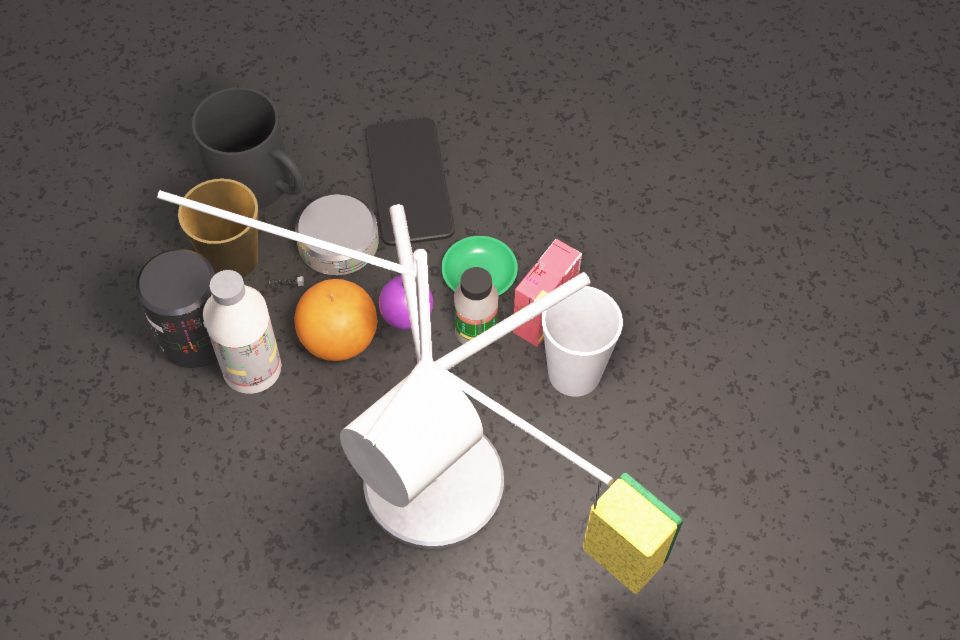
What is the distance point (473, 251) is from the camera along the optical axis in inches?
53.89

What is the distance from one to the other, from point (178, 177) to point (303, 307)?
0.265 m

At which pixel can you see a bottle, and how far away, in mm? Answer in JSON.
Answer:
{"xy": [241, 334], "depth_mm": 1194}

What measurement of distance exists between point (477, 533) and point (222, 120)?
524 mm

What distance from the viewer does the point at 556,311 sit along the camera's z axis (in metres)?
1.245

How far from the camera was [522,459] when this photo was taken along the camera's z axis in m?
1.256

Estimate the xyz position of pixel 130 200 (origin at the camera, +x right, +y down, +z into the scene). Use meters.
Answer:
(-0.376, -0.129, 1.407)

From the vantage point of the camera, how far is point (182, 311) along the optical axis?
1.211m

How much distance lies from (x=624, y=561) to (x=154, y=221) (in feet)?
2.187

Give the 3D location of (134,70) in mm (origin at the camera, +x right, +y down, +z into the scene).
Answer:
(-396, -286, 1499)

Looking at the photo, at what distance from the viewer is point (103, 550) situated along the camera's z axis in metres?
1.207

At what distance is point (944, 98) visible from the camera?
1485mm

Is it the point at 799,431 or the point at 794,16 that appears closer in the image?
the point at 799,431

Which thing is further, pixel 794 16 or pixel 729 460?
pixel 794 16

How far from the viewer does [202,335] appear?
1255 mm

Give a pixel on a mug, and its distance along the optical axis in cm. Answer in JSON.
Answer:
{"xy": [241, 131], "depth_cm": 141.7}

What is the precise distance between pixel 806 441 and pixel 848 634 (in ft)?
0.625

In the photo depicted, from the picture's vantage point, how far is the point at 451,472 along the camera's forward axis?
1233mm

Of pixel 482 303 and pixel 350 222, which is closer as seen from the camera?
pixel 482 303
